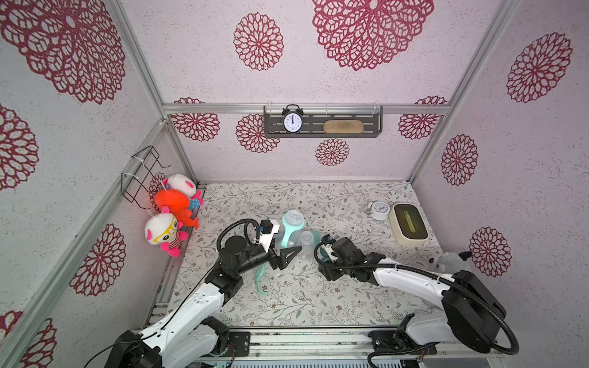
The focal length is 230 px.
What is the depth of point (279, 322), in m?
0.80
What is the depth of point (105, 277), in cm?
68.7
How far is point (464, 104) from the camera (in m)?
0.91
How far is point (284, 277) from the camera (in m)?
0.91
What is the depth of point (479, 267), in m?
0.83
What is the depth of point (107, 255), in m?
0.69
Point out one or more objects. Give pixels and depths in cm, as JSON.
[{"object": "wooden brush", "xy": [330, 126], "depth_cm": 92.2}, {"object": "black alarm clock", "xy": [292, 121], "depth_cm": 91.7}, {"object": "white plush blue polka-dot outfit", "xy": [180, 182], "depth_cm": 95.5}, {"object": "black wire basket", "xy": [142, 162], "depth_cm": 79.3}, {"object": "orange plush toy", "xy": [177, 202], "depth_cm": 92.7}, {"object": "white plush red striped outfit", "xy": [163, 227], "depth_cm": 82.2}]
